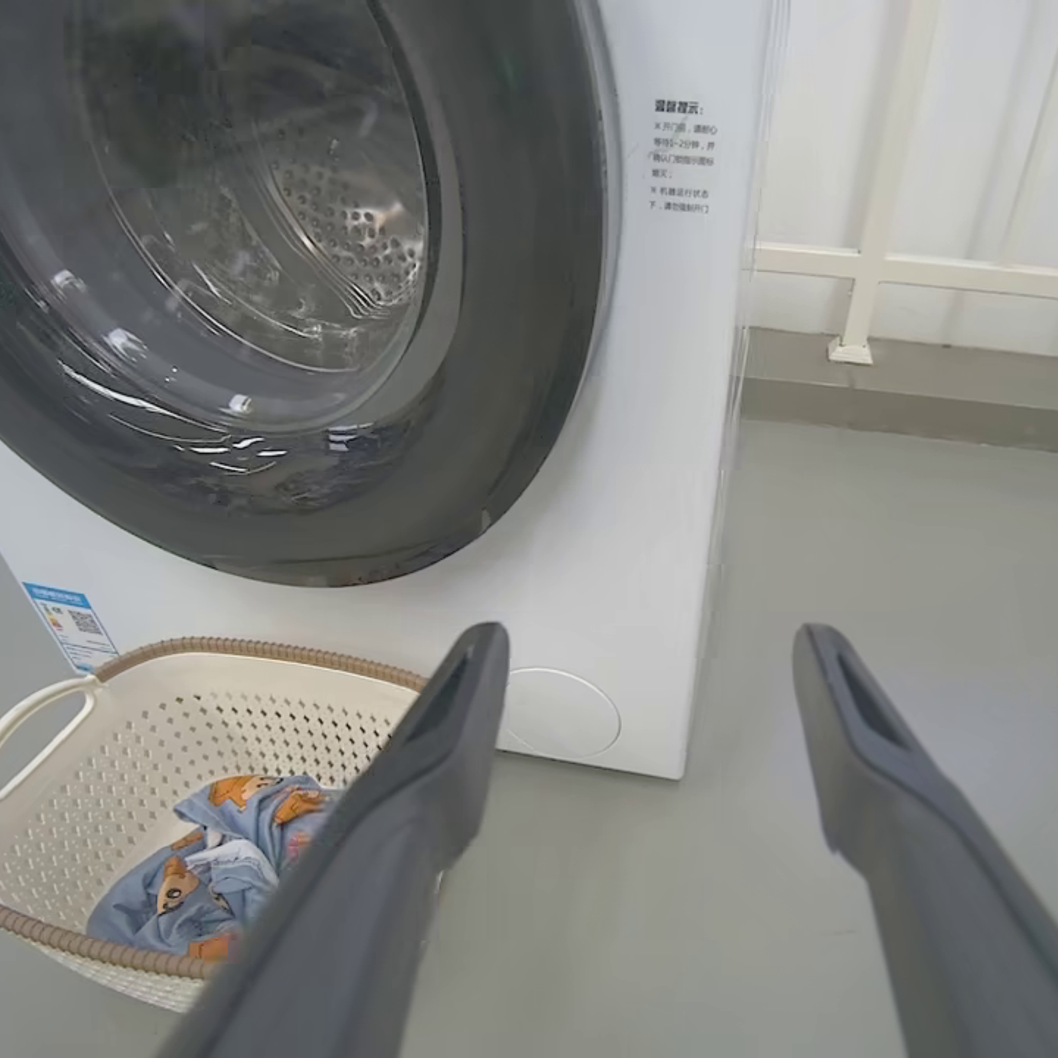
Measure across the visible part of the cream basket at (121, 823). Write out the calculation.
Real span ≈ 22.0 cm
Endpoints: (32, 944), (257, 640)
Span in pixels = √((257 − 32)² + (944 − 640)²) = 378 px
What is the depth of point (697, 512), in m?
0.414
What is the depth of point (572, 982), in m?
0.461
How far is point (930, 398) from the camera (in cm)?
108.0
